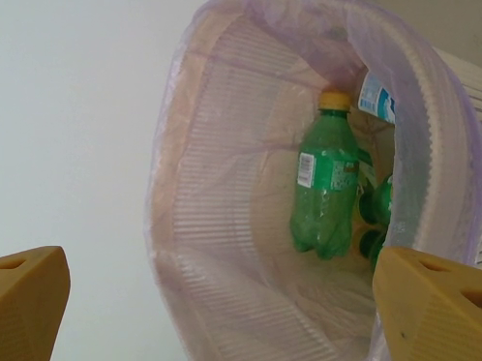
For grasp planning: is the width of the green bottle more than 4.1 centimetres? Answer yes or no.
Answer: yes
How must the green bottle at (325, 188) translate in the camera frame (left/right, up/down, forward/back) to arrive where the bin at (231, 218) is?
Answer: 9 centimetres left, 3 centimetres down and 2 centimetres forward
